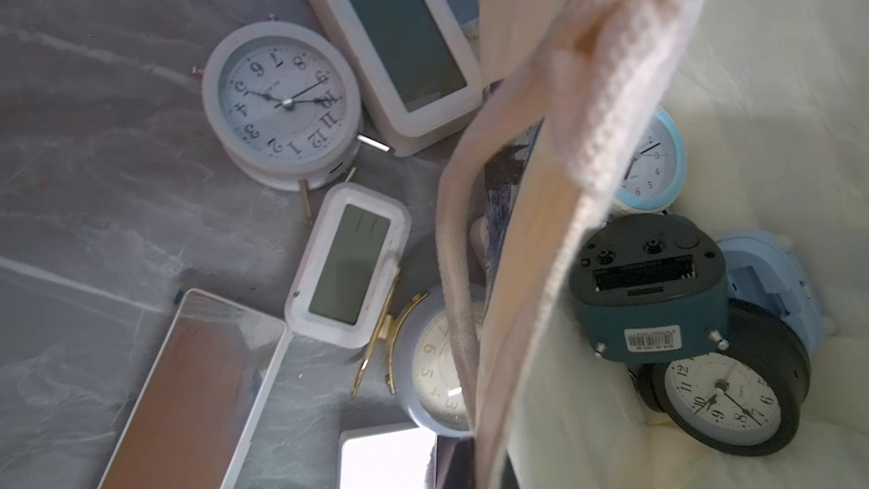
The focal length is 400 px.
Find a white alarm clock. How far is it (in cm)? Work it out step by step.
Pixel: (279, 84)
Edge pixels: (222, 143), (349, 66)
Apparent span = √((349 − 222)² + (143 − 66)²) = 149 px
True span ≈ 8.0 cm
Depth = focal length × true span / apparent span = 400 × 8.0 / 149 = 21.5 cm
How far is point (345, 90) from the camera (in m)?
0.234
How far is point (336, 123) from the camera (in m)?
0.236
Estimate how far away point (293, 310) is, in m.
0.228
